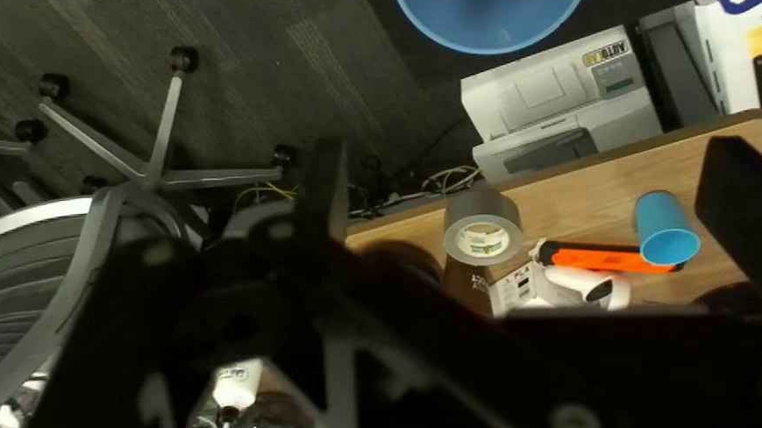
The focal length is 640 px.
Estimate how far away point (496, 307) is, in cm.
104.7
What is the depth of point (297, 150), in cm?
172.7
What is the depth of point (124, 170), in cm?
165.3
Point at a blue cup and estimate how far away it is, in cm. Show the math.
Pixel: (668, 239)
Edge pixels: (660, 191), (673, 264)
Size in the image = √((673 - 660)² + (264 - 191)²) = 74 px
Real size ≈ 10.0 cm
Distance = focal length × real size / size in the image = 640 × 10.0 / 74 = 86.5 cm
